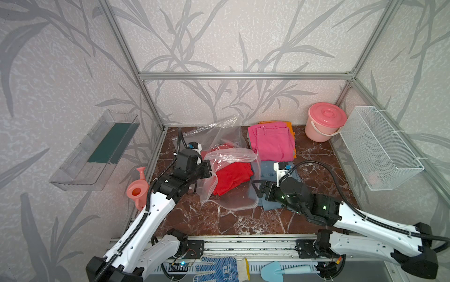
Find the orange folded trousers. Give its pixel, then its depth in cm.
(290, 129), 115.7 cm
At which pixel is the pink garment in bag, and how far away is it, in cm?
(271, 141), 102.5 cm
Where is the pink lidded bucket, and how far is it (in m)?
(318, 128), 1.023 m
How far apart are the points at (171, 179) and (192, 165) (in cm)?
7.7
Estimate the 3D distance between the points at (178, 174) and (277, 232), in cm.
54.6
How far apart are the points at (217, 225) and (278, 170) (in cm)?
42.2
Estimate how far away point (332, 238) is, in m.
0.635
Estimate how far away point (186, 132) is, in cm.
119.2
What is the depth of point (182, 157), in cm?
53.9
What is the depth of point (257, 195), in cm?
60.9
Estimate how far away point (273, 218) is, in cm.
83.8
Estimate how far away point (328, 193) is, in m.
0.921
